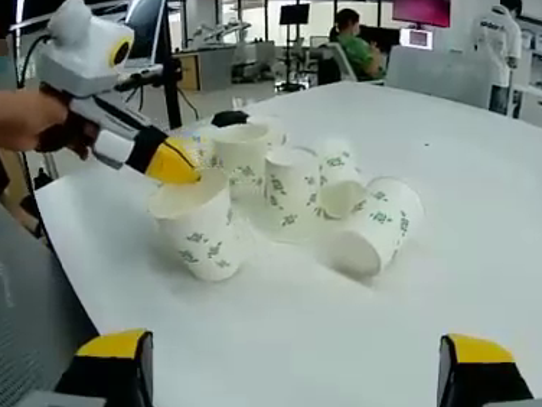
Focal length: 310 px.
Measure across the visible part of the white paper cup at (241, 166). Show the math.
True span ≈ 9.8 cm
Endpoints: (241, 124), (241, 197)
Span in the image = 197 - 124 = 73 px
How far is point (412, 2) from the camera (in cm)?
238.9
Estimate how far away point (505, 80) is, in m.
1.850
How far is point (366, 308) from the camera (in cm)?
24.0
